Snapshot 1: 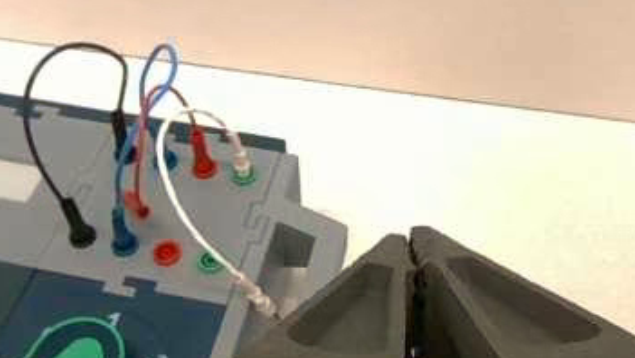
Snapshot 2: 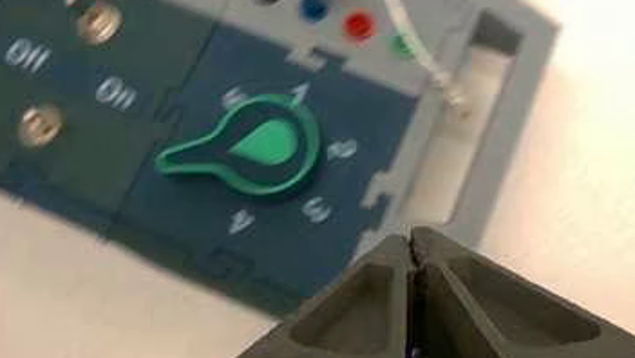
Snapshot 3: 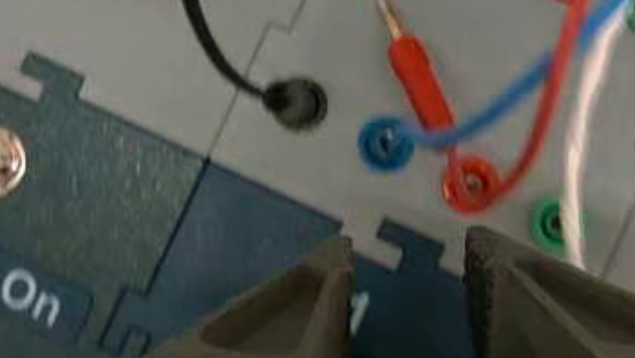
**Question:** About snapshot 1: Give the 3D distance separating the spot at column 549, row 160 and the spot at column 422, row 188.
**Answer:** A straight line from the spot at column 549, row 160 to the spot at column 422, row 188 would be 9.5 centimeters long.

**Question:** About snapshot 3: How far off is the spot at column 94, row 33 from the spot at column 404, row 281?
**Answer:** The real-world distance between the spot at column 404, row 281 and the spot at column 94, row 33 is approximately 9.9 centimeters.

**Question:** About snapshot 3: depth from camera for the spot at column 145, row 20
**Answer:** The camera sees the spot at column 145, row 20 at a depth of 19.4 centimeters.

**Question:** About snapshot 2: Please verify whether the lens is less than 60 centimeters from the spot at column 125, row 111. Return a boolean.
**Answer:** true

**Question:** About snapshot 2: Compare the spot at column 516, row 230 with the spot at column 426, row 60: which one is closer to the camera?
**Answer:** Weighing the spot at column 516, row 230 against the spot at column 426, row 60 for camera distance, the nearer is the spot at column 426, row 60.

